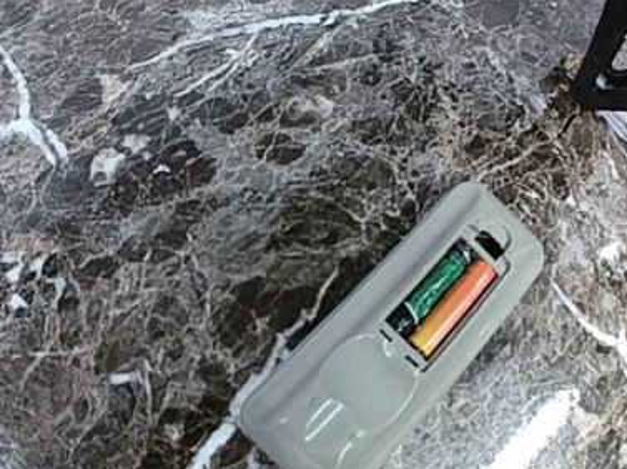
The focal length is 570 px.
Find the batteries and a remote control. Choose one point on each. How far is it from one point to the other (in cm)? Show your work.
Batteries: pixel (446, 298), depth ~ 20.0 cm
Remote control: pixel (390, 348), depth ~ 18.6 cm
Gap in the image plane ~ 2.7 cm
Depth gap = 20.0 - 18.6 = 1.4 cm
Distance = sqrt(gap in the image plane**2 + depth gap**2) = sqrt(2.7**2 + 1.4**2) = 3.0 cm
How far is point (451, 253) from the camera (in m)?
0.20
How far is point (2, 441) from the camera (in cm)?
17.3
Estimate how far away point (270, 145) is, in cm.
23.0
